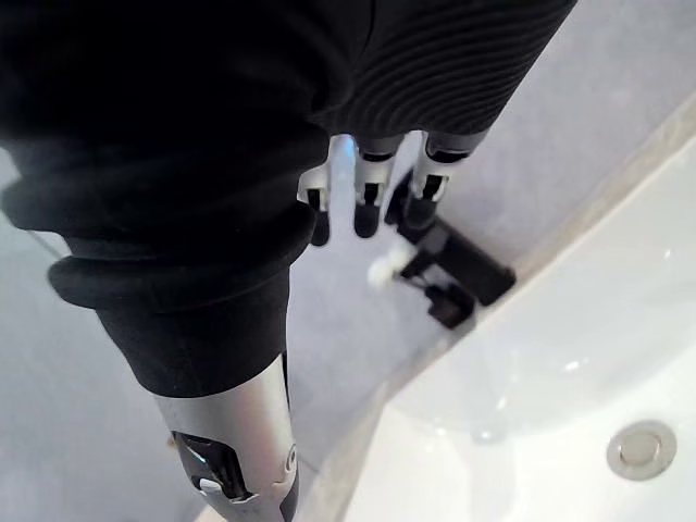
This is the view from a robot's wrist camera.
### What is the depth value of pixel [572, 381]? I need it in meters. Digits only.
0.351

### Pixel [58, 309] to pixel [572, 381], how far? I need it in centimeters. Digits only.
97.2

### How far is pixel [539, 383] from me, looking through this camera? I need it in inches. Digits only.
14.6

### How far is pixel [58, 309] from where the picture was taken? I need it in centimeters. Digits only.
75.5

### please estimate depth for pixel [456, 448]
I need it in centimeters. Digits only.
42.0

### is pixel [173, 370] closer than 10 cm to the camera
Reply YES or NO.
YES

